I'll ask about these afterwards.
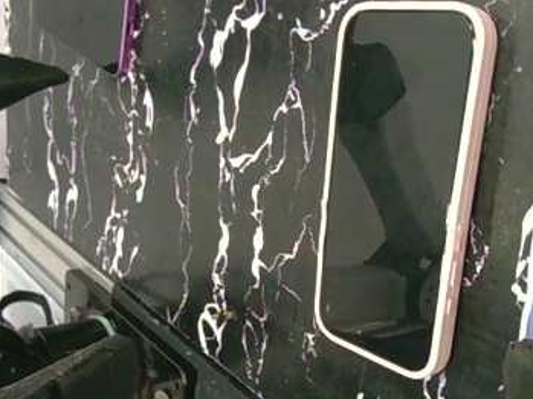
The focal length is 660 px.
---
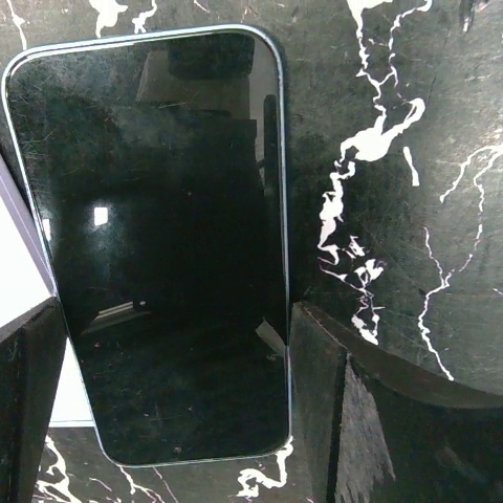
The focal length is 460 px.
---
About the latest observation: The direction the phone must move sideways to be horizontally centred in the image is right.
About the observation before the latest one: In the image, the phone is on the right.
